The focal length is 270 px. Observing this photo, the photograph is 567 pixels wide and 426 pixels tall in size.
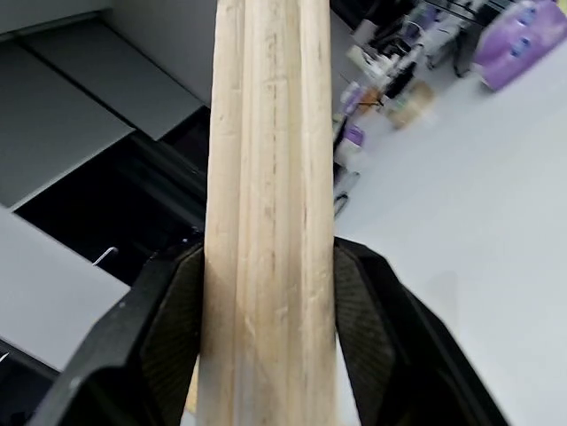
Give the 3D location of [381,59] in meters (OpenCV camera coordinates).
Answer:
(0.476, -0.764, 1.212)

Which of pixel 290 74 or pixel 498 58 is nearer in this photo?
pixel 290 74

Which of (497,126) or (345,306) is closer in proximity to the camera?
(345,306)

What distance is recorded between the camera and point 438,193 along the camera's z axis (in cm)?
42.1

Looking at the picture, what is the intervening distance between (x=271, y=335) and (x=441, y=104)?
2.381ft

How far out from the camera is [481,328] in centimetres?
24.4

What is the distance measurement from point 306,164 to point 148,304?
0.206 feet

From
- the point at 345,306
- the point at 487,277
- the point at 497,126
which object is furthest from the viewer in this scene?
the point at 497,126

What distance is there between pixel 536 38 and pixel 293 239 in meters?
0.568

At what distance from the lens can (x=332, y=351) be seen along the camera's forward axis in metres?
0.080

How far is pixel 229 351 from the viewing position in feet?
0.256

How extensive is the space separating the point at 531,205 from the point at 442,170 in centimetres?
18.9

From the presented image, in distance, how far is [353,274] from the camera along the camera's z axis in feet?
0.235

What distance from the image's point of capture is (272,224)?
0.084 meters

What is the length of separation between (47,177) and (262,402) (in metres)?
2.066

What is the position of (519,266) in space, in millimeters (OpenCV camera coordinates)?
(228, 35, 251)

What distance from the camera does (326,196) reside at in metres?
0.089

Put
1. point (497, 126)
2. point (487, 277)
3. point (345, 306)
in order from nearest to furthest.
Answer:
point (345, 306), point (487, 277), point (497, 126)

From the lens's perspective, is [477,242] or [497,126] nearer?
[477,242]

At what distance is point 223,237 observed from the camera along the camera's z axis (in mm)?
85

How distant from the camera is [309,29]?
0.336 feet

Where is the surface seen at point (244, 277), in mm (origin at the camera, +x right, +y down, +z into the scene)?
(-9, 15, 81)

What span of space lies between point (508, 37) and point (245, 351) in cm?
59.5
